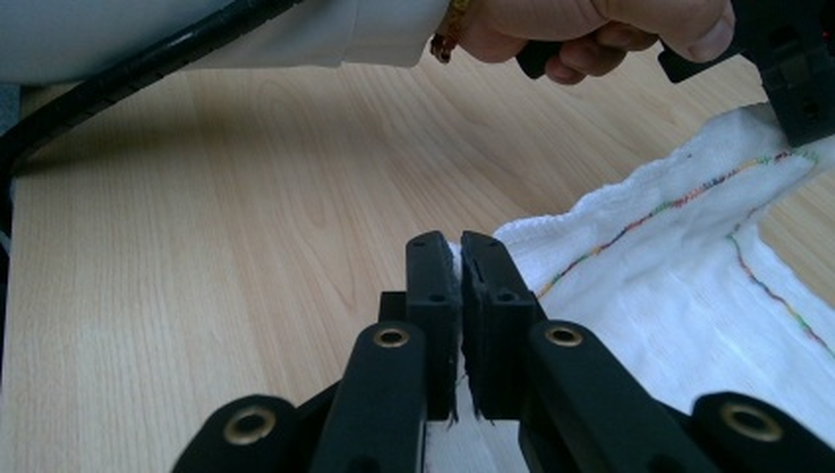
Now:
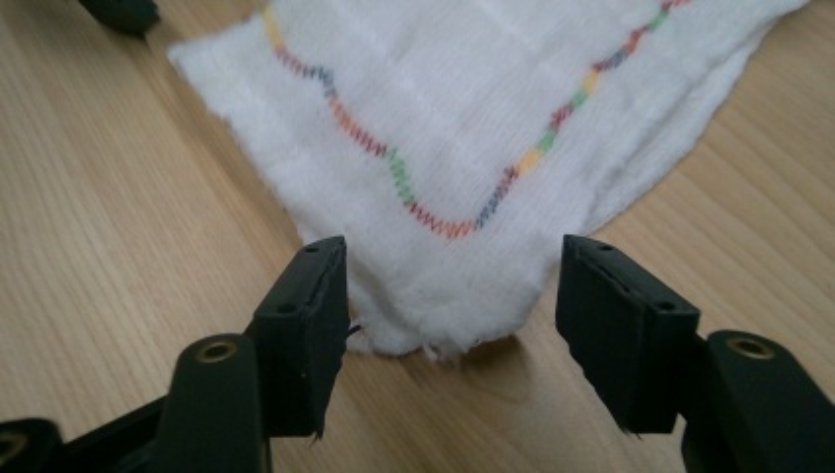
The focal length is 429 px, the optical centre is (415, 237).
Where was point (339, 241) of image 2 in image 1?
on the gripper
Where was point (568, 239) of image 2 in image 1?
on the gripper
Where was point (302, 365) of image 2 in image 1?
on the gripper
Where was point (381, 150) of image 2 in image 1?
out of view
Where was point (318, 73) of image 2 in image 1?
out of view
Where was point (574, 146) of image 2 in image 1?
out of view
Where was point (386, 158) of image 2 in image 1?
out of view
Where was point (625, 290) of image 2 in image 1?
on the gripper
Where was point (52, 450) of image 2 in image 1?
on the gripper
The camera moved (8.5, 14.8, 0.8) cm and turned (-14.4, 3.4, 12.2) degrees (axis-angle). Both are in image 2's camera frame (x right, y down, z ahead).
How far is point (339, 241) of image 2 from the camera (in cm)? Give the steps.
In image 1: it moves with the camera, so can't triangulate
Depth ≈ 9.3 cm
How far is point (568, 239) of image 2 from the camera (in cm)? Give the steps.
In image 1: it moves with the camera, so can't triangulate
Depth ≈ 9.5 cm
